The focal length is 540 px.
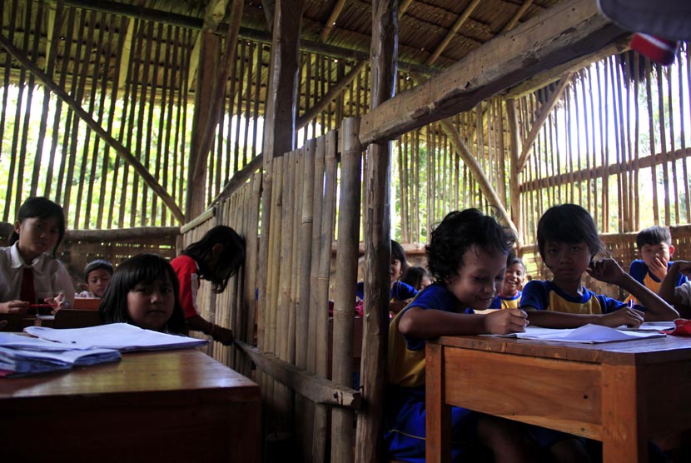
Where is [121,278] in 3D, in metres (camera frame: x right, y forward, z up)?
(-0.94, 2.25, -0.20)

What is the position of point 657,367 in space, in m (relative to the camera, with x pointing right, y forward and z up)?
(0.69, 1.18, -0.30)

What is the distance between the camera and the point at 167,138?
21.3ft

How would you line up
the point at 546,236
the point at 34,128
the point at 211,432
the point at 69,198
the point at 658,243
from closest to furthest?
the point at 211,432 → the point at 546,236 → the point at 658,243 → the point at 69,198 → the point at 34,128

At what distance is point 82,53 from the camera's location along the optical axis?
6.39 metres

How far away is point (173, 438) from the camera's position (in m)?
0.82

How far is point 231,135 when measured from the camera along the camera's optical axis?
662 centimetres

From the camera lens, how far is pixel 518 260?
15.6 feet

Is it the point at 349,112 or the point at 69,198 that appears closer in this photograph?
the point at 69,198

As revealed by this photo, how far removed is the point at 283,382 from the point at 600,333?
1.69 meters

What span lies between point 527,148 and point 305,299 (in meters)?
6.64

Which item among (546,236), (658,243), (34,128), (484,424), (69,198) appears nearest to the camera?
(484,424)

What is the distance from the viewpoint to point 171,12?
20.6ft

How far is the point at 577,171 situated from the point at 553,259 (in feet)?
18.0

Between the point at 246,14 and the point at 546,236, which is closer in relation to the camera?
the point at 546,236

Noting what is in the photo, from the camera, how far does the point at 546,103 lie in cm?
801

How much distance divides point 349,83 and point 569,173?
3.34 meters

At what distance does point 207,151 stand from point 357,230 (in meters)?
4.30

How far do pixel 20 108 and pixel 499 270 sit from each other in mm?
5923

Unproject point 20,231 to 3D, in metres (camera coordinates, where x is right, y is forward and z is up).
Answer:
(-1.98, 3.25, 0.00)

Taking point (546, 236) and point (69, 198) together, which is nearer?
point (546, 236)

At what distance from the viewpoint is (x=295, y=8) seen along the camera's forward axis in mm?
3695

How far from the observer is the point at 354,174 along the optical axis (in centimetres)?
224
